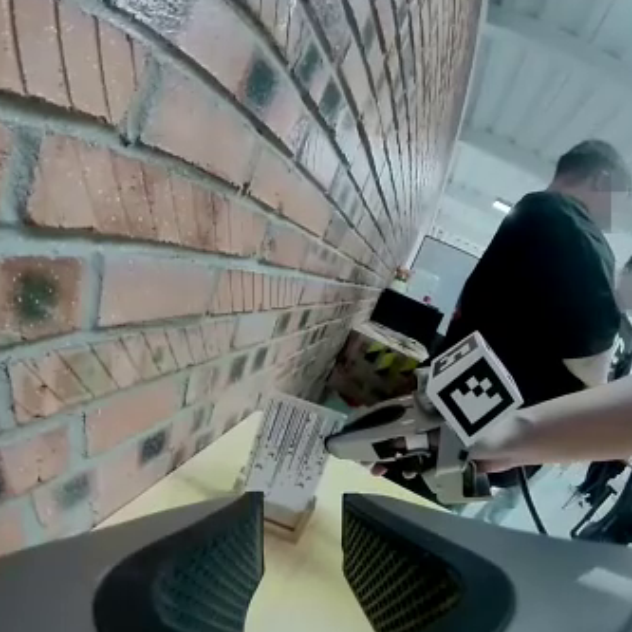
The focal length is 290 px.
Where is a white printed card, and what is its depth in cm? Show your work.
Location: (291, 446)
Opposite edges: (251, 452), (320, 476)
Span in the image = √((320 - 251)² + (476 - 452)²) = 73 px
Real span ≈ 8.7 cm
Depth = focal length · real span / span in the image = 290 · 8.7 / 73 = 34.6 cm
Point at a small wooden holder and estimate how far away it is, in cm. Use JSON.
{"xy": [289, 511], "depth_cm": 33.1}
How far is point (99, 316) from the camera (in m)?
0.169
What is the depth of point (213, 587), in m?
0.068
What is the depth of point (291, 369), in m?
0.686
